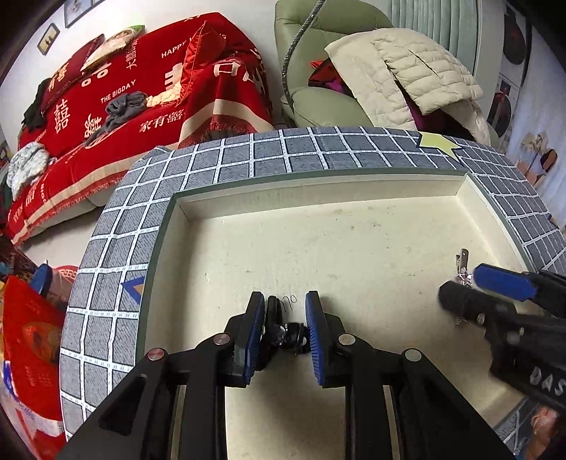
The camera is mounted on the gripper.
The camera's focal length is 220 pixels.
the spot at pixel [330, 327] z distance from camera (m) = 0.090
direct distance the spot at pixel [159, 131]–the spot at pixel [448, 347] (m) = 0.967
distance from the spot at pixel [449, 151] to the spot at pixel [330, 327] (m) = 0.346
